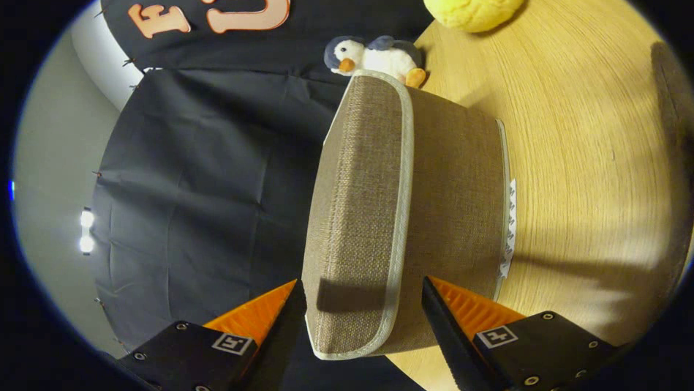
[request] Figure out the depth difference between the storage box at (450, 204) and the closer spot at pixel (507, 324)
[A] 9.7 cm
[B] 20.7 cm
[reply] A
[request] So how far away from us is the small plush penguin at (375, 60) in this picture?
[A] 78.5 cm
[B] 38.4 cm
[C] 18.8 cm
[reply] B
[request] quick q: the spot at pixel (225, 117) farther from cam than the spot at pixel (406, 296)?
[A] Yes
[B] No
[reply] A
